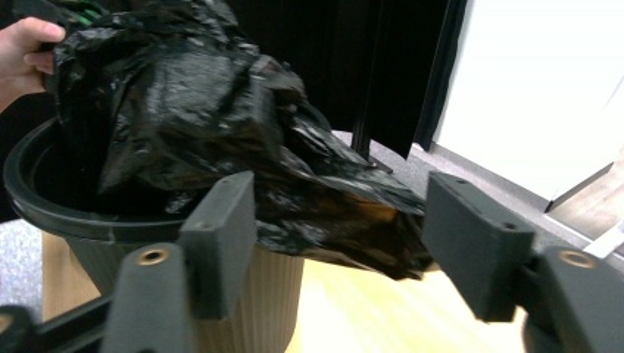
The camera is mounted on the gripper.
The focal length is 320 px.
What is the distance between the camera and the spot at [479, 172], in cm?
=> 189.0 cm
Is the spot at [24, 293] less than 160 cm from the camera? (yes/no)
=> Yes
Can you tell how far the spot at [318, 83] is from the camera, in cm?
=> 164.0 cm
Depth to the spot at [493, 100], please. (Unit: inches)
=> 71.9 in
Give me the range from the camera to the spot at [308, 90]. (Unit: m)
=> 1.621 m
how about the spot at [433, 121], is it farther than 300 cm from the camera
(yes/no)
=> No
